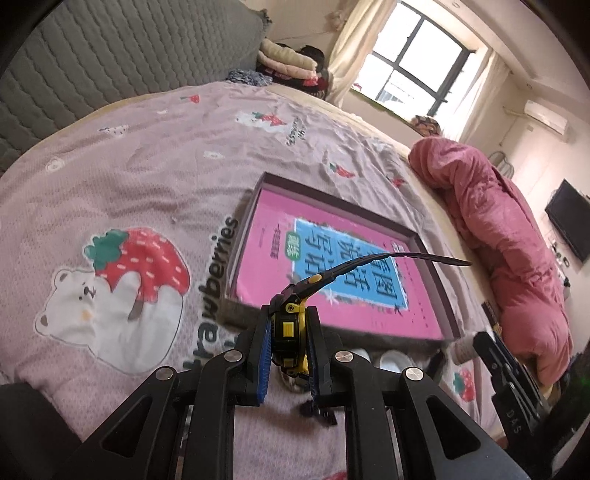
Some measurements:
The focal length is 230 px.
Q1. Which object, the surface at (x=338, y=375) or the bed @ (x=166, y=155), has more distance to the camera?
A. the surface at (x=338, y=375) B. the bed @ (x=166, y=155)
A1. B.

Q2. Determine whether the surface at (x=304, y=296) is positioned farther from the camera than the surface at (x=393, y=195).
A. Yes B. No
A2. B.

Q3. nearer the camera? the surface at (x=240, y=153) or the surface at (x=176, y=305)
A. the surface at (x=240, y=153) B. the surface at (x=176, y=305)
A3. B.

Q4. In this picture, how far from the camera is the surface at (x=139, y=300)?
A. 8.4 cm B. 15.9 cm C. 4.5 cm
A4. B.

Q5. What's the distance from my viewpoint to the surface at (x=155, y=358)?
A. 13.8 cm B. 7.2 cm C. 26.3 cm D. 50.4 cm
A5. A.

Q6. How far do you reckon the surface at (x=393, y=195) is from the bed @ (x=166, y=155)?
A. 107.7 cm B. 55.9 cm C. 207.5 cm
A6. B.

